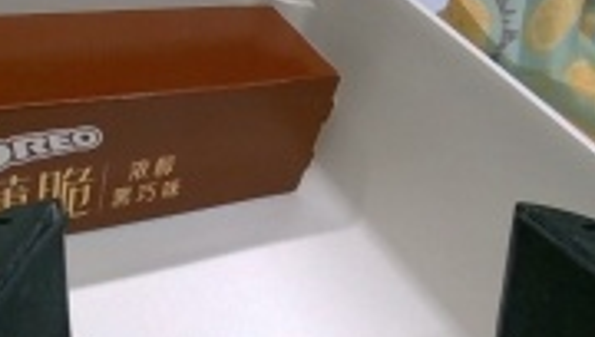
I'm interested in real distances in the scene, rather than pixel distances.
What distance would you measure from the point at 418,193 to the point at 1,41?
0.143 m

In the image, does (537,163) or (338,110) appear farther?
(338,110)

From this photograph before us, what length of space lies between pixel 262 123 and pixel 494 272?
89mm

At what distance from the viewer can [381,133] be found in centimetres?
26.6

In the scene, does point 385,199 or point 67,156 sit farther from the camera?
point 385,199

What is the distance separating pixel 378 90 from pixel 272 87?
47mm

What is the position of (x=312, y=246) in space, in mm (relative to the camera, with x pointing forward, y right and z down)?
(260, 5, 28)

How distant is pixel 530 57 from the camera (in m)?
0.262

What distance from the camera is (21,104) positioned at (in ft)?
0.626

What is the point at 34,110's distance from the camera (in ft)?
0.633

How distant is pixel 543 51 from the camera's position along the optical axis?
0.262 m

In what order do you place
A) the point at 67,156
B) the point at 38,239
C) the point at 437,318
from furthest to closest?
the point at 437,318 > the point at 67,156 > the point at 38,239

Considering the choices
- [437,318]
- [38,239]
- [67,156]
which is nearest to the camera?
[38,239]

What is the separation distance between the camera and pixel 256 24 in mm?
262

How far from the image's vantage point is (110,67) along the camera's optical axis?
0.712 feet

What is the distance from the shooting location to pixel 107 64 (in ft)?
0.713

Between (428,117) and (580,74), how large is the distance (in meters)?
0.055

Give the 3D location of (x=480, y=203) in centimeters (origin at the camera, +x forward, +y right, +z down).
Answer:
(23.3, 5.8, 1.2)

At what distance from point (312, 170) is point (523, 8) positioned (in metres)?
0.098

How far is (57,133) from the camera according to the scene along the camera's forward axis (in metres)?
0.202

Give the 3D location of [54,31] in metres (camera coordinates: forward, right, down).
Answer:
(0.222, -0.075, -0.042)

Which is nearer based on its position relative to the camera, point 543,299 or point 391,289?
point 543,299
